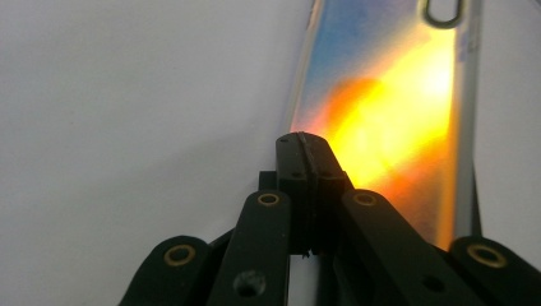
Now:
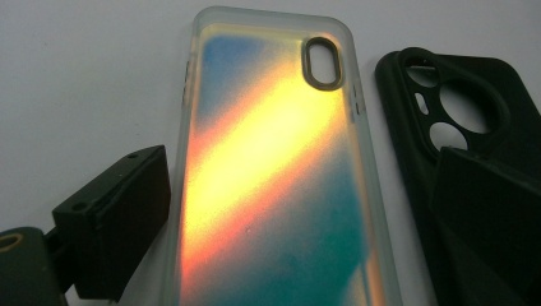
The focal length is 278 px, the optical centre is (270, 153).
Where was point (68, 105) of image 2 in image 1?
[2, 81]
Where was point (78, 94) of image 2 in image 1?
[15, 71]
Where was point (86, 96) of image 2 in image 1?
[23, 74]
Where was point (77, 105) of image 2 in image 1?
[12, 82]
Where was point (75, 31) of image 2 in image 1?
out of view
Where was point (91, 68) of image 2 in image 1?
[34, 43]
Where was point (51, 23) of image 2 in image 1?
out of view
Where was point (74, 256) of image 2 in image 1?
on the gripper
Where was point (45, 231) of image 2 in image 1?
on the gripper
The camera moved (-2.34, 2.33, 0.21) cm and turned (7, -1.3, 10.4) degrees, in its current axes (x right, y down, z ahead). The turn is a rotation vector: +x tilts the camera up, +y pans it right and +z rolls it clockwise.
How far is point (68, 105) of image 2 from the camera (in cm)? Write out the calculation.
Same point in image 1: (2, 81)
Lens distortion: small
With the camera's turn undone = (2, 81) rotated by (-7, 1.3, -10.4) degrees = (12, 164)
Shift in y = 164 - 105 = 59 px
Pixels from centre = 164 - 153 = 11 px
Depth = (focal length · move down - pixels from centre · move ahead) / shift = (278 · 2.33 - 11 · 0.21) / 59 = (647.74 - 2.31) / 59 = 645.43 / 59 = 10.9 cm
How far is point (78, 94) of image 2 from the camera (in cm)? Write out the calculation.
Same point in image 1: (15, 71)
Lens distortion: small
With the camera's turn undone = (15, 71) rotated by (-7, 1.3, -10.4) degrees = (24, 152)
Shift in y = 152 - 94 = 58 px
Pixels from centre = 152 - 153 = -1 px
Depth = (focal length · move down - pixels from centre · move ahead) / shift = (278 · 2.33 - (-1) · 0.21) / 58 = (647.74 - (-0.21)) / 58 = 647.95 / 58 = 11.2 cm
